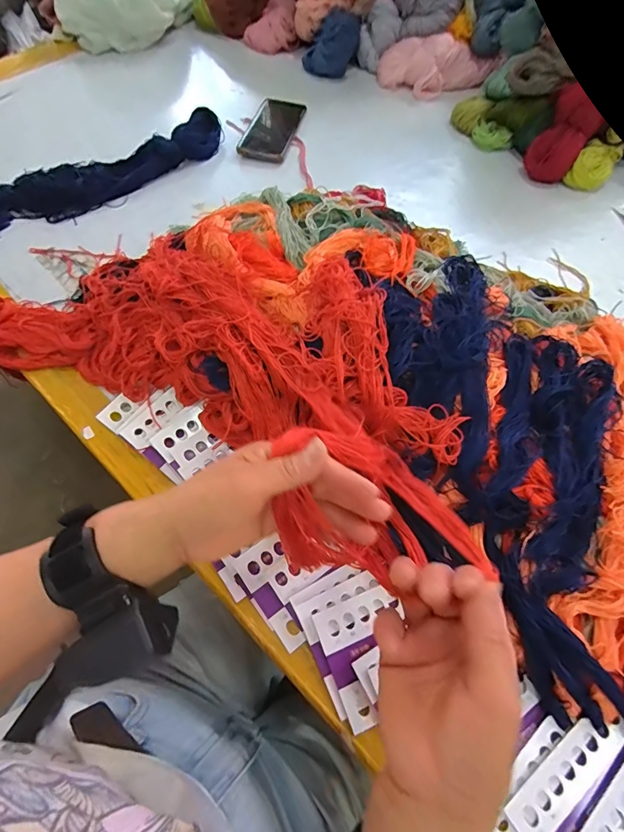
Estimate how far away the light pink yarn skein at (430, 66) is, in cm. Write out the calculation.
Opposite edges: (376, 78), (499, 60)
Physical size parallel to the image plane ~ 21.8 cm
Size in the image = sqrt((499 - 376)**2 + (78 - 60)**2) = 124 px
Focal length ~ 420 px
Depth = focal length * physical size / size in the image = 420 * 21.8 / 124 = 73.8 cm
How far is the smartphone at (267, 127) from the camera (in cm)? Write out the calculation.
Opposite edges: (284, 100), (256, 160)
Physical size parallel to the image plane ~ 10.6 cm
Size in the image = sqrt((284 - 256)**2 + (160 - 100)**2) = 66 px
Depth = focal length * physical size / size in the image = 420 * 10.6 / 66 = 67.5 cm
